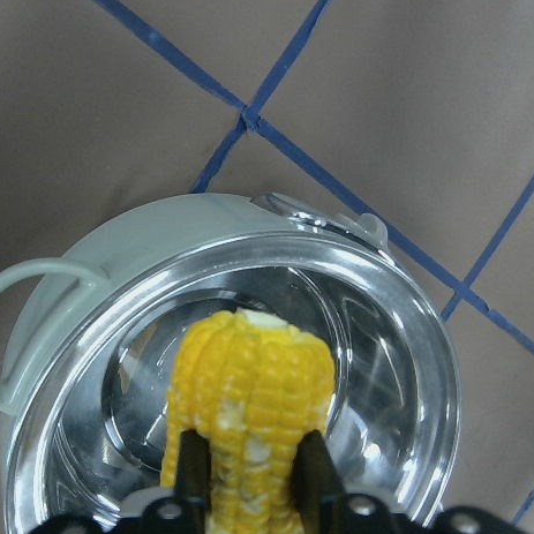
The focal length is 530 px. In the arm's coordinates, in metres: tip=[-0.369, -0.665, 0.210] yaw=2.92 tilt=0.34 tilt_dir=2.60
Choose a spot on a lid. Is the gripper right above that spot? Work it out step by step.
Lid: pixel (386, 378)
Where the gripper would land: (248, 463)
Offset right in the image: about 0.140 m
Offset up in the image: about -0.045 m (measured in the arm's xy plane; from this camera angle, the point appears above the landing spot)
Image right, in the arm's axes = (cos(yaw), sin(yaw)) = (cos(2.92), sin(2.92)) = (-0.976, 0.220)
Image up, in the arm's axes = (-sin(yaw), cos(yaw)) = (-0.220, -0.976)
Move = offset right * image right + offset up * image up = 0.140 * (-0.976, 0.220) + (-0.045) * (-0.220, -0.976) = (-0.127, 0.075) m
New position = tip + move = (-0.369, -0.665) + (-0.127, 0.075) = (-0.496, -0.590) m
Distance to move = sqrt((-0.127)^2 + 0.075^2) = 0.147 m
Lined up (within 0.02 m)? 0.147 >= 0.02, so no
